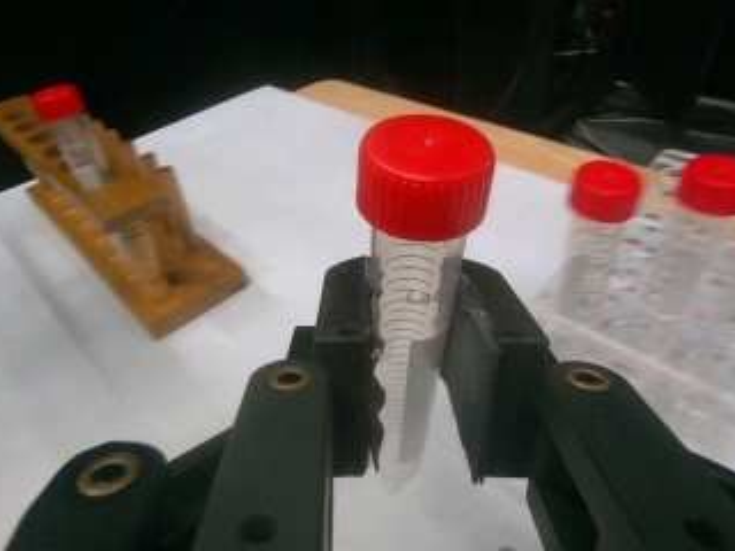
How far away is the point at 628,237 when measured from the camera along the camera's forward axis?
0.225m

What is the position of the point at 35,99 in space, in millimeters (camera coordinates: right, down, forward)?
(-159, -84, 235)

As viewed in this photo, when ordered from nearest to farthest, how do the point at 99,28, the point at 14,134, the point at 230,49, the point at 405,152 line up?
1. the point at 405,152
2. the point at 14,134
3. the point at 99,28
4. the point at 230,49

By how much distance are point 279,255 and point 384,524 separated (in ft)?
0.639

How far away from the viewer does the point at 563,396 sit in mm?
67

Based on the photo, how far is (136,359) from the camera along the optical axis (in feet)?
0.927

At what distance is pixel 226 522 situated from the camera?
0.153ft

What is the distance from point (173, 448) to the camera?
23.7 cm

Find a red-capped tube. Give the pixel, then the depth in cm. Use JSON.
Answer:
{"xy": [421, 285], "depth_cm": 7.5}

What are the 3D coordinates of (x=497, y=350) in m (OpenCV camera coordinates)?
(0.019, 0.011, 0.073)

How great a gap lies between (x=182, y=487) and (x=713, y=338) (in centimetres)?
18.5

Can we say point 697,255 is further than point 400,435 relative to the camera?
Yes

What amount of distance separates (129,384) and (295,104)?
37.8 cm

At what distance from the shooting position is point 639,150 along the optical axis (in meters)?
1.649

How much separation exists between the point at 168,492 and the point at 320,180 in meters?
0.373

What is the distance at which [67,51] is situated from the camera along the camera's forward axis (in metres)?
0.924

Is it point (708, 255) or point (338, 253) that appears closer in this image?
point (708, 255)

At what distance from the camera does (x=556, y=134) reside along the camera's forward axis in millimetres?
1710
